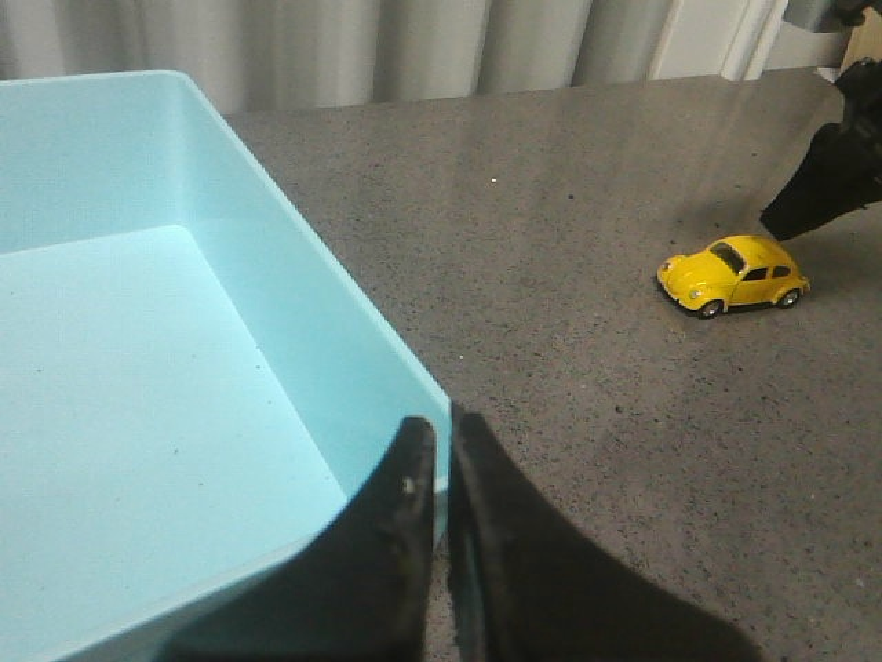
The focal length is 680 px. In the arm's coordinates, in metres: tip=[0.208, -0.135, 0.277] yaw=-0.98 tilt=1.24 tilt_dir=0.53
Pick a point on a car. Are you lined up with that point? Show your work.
Car: pixel (746, 269)
Spot straight below the gripper: below the image
Gap right in the image ~ 0.235 m
Gap up in the image ~ 0.296 m
Image right, in the arm's axes = (cos(yaw), sin(yaw)) = (cos(-0.98), sin(-0.98)) = (0.557, -0.830)
Image up, in the arm's axes = (-sin(yaw), cos(yaw)) = (0.830, 0.557)
Move = gap right * image right + gap up * image up = 0.235 * (0.557, -0.830) + 0.296 * (0.830, 0.557) = (0.377, -0.030) m
New position = tip + move = (0.208, -0.135) + (0.377, -0.030) = (0.585, -0.165) m
Length of the move = sqrt(0.377**2 + (-0.030)**2) = 0.378 m
Lined up (within 0.02 m)? 0.378 >= 0.02, so no
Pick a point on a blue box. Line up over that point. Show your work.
Blue box: pixel (207, 386)
Spot straight below the gripper: below the image
Gap right in the image ~ -0.082 m
Gap up in the image ~ 0.162 m
Image right, in the arm's axes = (cos(yaw), sin(yaw)) = (cos(-0.98), sin(-0.98)) = (0.557, -0.830)
Image up, in the arm's axes = (-sin(yaw), cos(yaw)) = (0.830, 0.557)
Move = gap right * image right + gap up * image up = -0.082 * (0.557, -0.830) + 0.162 * (0.830, 0.557) = (0.089, 0.158) m
New position = tip + move = (0.208, -0.135) + (0.089, 0.158) = (0.297, 0.023) m
Length of the move = sqrt(0.089**2 + 0.158**2) = 0.181 m
Lined up before moving (within 0.02 m)? 0.181 >= 0.02, so no
